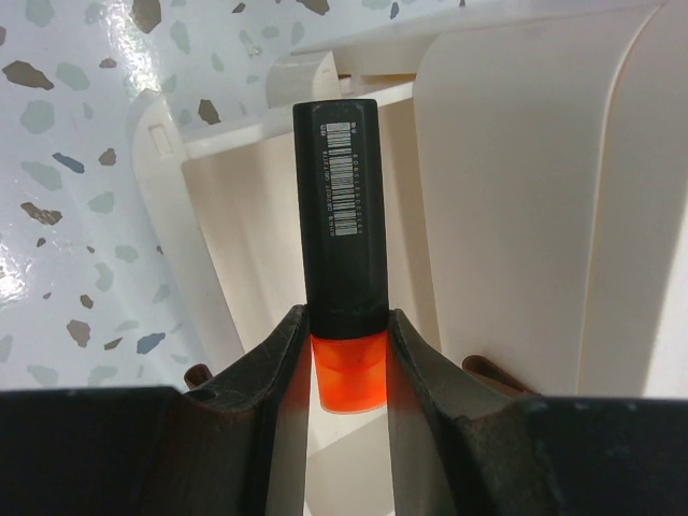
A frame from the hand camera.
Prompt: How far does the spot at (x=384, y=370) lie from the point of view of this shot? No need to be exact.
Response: 14cm

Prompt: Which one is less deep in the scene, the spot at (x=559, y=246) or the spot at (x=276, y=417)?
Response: The spot at (x=276, y=417)

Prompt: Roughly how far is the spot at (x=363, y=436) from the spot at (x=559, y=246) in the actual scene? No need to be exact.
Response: 23cm

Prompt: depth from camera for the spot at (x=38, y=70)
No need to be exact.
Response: 22cm

